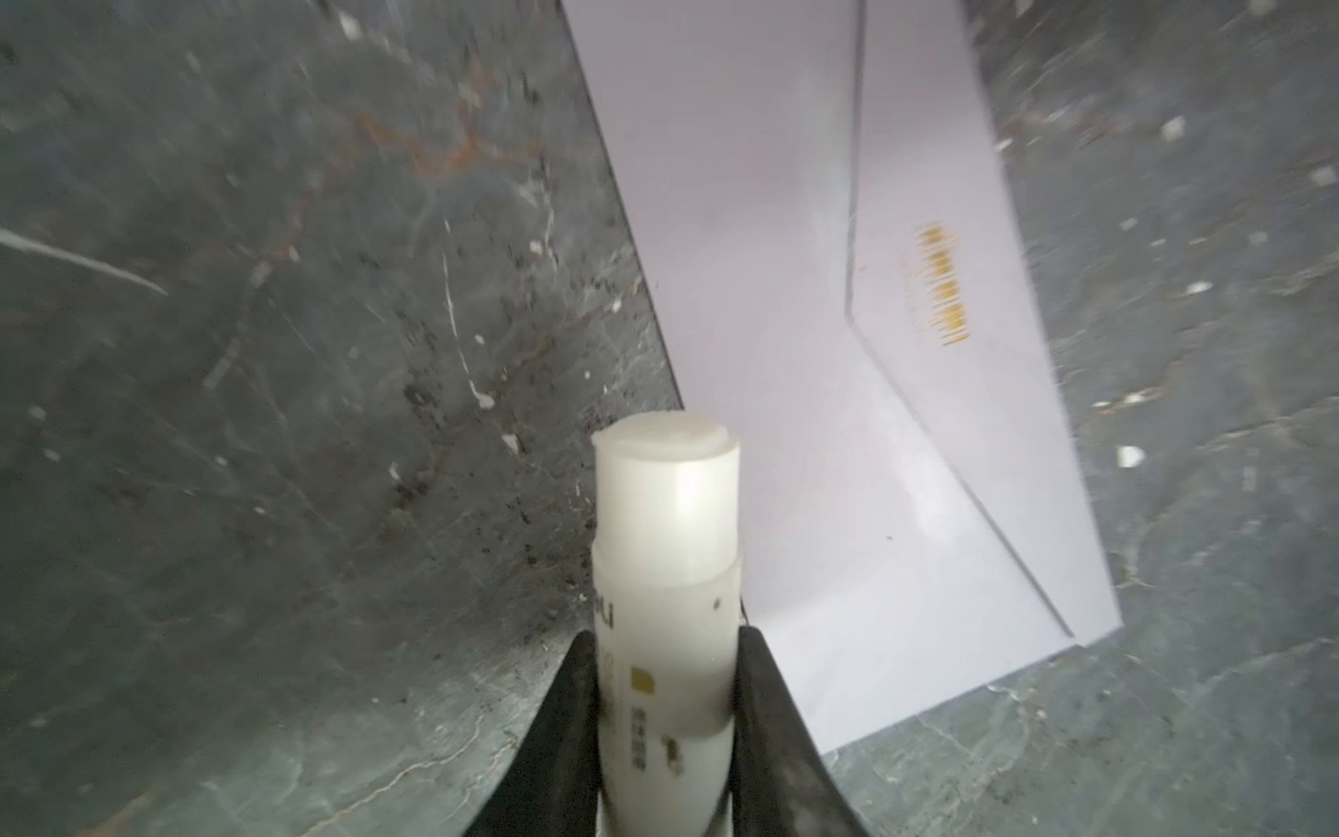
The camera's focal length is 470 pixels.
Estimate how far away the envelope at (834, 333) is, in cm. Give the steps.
Physical size ≈ 11.0 cm
Edge pixels: (675, 381), (1027, 275)
Apparent size = √((1027 - 675)² + (381 - 275)²) = 368 px
Depth = focal length · physical size / apparent size = 470 · 11.0 / 368 = 14.0 cm
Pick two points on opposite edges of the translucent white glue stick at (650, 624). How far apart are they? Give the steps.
Physical size ≈ 2.3 cm
Edge pixels: (595, 624), (738, 624)
Apparent size = 738 - 595 = 143 px
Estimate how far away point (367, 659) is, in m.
0.121
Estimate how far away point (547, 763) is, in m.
0.067
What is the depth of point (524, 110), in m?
0.123
